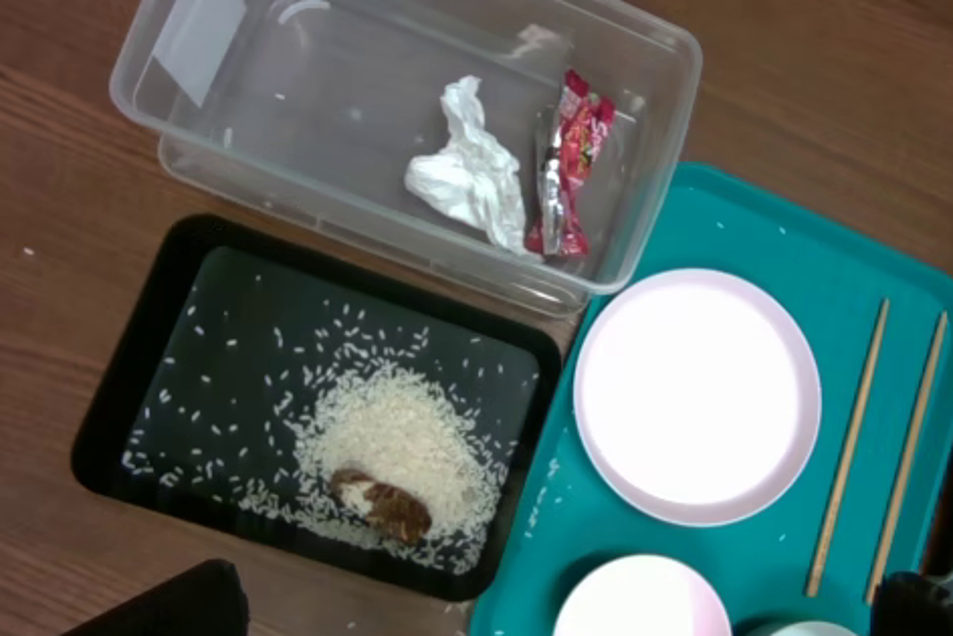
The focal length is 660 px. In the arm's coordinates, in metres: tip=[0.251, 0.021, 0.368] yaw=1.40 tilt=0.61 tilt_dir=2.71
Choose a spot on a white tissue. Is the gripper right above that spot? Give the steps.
White tissue: pixel (463, 180)
Spot straight below the gripper: (464, 482)
Gap right in the picture ~ -0.008 m
Gap up in the picture ~ 0.205 m
Picture right, in the arm's axes = (cos(yaw), sin(yaw)) = (cos(1.40), sin(1.40)) = (0.170, 0.985)
Picture up, in the arm's axes = (-sin(yaw), cos(yaw)) = (-0.985, 0.170)
Move = gap right * picture right + gap up * picture up = -0.008 * (0.170, 0.985) + 0.205 * (-0.985, 0.170) = (-0.203, 0.027) m
New position = tip + move = (0.251, 0.021) + (-0.203, 0.027) = (0.048, 0.048) m
Distance to move = sqrt((-0.203)**2 + 0.027**2) = 0.205 m
Lined up (within 0.02 m)? 0.205 >= 0.02, so no
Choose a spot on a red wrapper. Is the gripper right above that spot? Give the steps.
Red wrapper: pixel (584, 112)
Spot straight below the gripper: (464, 482)
Gap right in the picture ~ 0.078 m
Gap up in the picture ~ 0.268 m
Picture right, in the arm's axes = (cos(yaw), sin(yaw)) = (cos(1.40), sin(1.40)) = (0.170, 0.985)
Picture up, in the arm's axes = (-sin(yaw), cos(yaw)) = (-0.985, 0.170)
Move = gap right * picture right + gap up * picture up = 0.078 * (0.170, 0.985) + 0.268 * (-0.985, 0.170) = (-0.251, 0.122) m
New position = tip + move = (0.251, 0.021) + (-0.251, 0.122) = (0.000, 0.143) m
Distance to move = sqrt((-0.251)**2 + 0.122**2) = 0.279 m
Lined up (within 0.02 m)? 0.279 >= 0.02, so no
